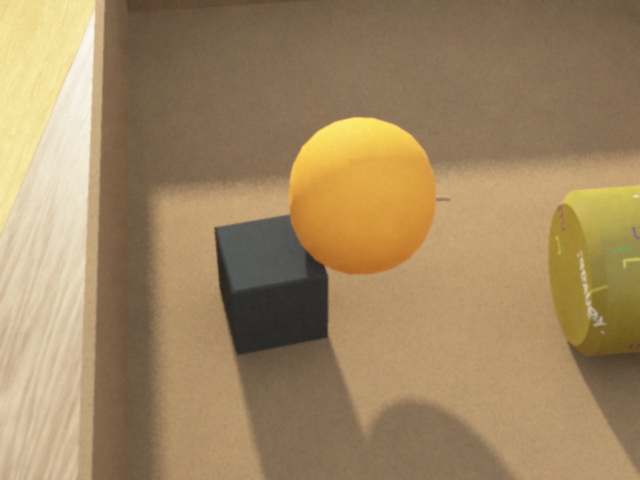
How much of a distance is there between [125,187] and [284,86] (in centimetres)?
15.0

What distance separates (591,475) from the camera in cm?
58.5

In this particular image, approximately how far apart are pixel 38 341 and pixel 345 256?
0.612 ft

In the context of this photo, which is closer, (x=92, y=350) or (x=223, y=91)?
(x=92, y=350)

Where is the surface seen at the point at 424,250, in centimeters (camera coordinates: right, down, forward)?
(6.2, 0.6, 69.7)

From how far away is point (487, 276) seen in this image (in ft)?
2.238

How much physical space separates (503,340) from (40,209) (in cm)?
29.5

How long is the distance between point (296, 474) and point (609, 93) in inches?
14.72

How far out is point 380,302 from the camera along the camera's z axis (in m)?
0.667

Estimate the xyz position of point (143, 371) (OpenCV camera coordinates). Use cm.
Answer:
(-9.5, 7.1, 63.2)

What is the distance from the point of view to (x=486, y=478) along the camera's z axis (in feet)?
1.915

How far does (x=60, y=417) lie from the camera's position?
0.614m

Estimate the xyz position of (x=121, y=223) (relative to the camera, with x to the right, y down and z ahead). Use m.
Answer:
(-0.113, -0.009, 0.670)

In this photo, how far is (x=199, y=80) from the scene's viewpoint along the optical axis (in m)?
0.815

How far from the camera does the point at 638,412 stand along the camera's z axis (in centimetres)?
61.3

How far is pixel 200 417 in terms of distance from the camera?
610 millimetres

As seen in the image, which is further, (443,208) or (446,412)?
(443,208)

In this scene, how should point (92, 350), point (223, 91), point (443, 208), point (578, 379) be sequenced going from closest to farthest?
1. point (92, 350)
2. point (578, 379)
3. point (443, 208)
4. point (223, 91)

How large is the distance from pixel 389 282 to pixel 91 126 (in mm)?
195

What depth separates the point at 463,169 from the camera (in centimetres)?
74.9

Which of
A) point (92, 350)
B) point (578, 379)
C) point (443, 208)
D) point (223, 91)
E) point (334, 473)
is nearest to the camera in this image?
point (92, 350)

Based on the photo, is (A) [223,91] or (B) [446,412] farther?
(A) [223,91]

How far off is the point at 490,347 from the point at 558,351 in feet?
0.121
